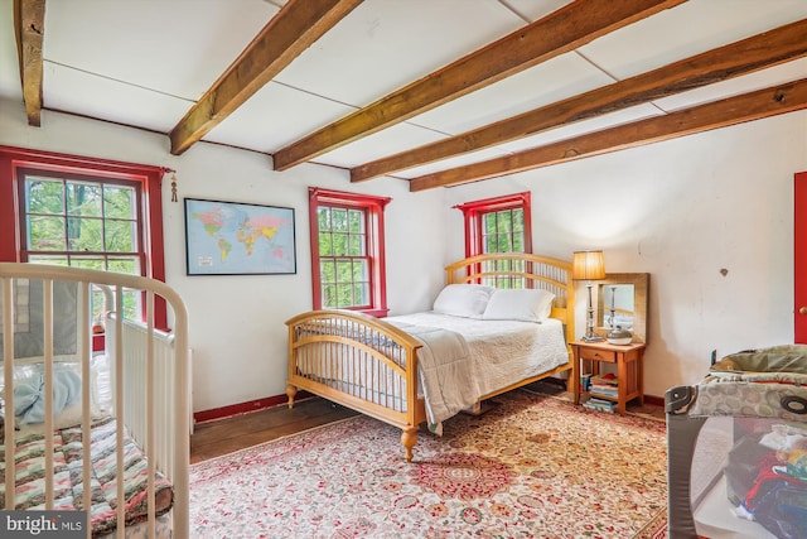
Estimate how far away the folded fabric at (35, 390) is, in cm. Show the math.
Edge pixels: (14, 393), (81, 393)
True size: about 26.5 cm
Size in the image = 81 - 14 = 67 px
Focal length: about 410 px
Depth = focal length * true size / size in the image = 410 * 26.5 / 67 = 162.2 cm
